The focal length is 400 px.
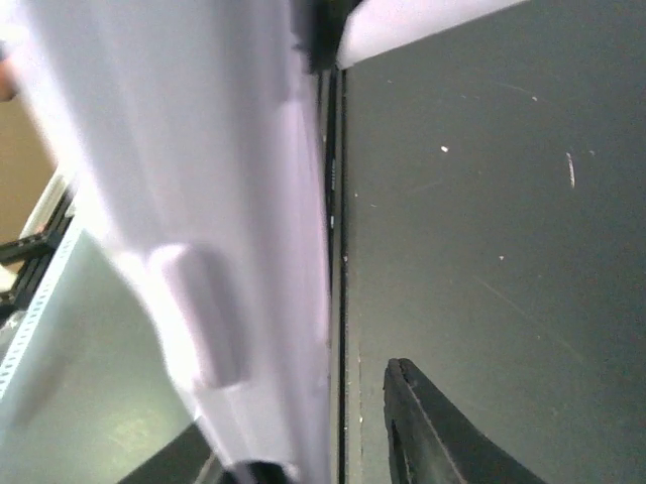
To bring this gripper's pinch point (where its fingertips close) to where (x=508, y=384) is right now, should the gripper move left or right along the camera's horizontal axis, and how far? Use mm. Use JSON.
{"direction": "right", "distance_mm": 142}

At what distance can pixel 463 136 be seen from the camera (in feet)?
1.493

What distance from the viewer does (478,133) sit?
1.471 feet

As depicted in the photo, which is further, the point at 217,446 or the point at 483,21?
the point at 483,21

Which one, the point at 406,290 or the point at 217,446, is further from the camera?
the point at 406,290

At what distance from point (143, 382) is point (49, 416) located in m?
0.142

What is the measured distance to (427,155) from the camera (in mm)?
463

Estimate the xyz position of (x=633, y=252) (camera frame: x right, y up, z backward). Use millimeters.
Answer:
(253, -7, -314)

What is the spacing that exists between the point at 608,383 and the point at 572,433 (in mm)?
43

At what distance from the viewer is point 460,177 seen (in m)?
0.424

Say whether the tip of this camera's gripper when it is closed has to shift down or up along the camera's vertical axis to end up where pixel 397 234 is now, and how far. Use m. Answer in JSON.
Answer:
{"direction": "up", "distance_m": 0.043}

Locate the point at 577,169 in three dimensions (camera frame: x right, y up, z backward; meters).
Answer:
(0.247, 0.070, -0.373)

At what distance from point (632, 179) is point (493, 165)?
0.392 ft

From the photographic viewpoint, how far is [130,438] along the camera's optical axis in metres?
0.412

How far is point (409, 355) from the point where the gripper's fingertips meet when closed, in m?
0.266

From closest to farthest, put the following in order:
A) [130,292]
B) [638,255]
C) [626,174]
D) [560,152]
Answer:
[638,255] → [626,174] → [560,152] → [130,292]

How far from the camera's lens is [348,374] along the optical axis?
1.166 ft

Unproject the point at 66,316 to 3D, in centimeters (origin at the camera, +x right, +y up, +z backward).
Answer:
(-37.1, -10.7, -57.4)

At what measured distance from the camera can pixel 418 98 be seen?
526 millimetres

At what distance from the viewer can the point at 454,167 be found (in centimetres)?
43.6

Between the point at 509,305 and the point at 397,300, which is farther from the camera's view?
the point at 397,300

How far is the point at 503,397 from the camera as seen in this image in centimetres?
29.5

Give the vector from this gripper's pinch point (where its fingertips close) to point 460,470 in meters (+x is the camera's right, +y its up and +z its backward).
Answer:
(0.016, 0.003, 0.044)

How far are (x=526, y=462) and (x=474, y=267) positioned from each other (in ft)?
0.520

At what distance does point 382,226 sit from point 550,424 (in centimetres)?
23.4

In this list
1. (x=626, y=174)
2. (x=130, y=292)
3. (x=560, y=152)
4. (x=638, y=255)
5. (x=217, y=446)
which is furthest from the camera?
(x=130, y=292)

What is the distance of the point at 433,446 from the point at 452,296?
0.311 meters
